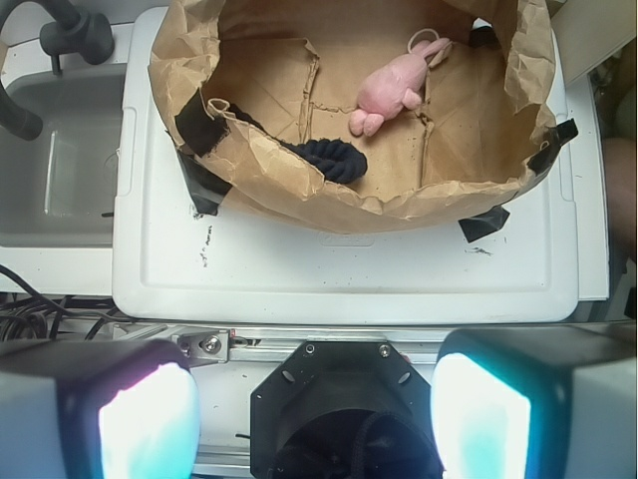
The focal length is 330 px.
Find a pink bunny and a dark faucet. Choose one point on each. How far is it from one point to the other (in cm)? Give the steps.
Pink bunny: pixel (394, 86), depth: about 25.9 cm
Dark faucet: pixel (70, 35), depth: about 27.9 cm
Gap across the image: about 29.8 cm
Depth gap = 27.9 - 25.9 = 2.0 cm
Distance = sqrt(gap across the image^2 + depth gap^2) = sqrt(29.8^2 + 2.0^2) = 29.9 cm
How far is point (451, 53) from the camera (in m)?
0.28
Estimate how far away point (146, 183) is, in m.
0.30
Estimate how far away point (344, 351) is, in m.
0.27
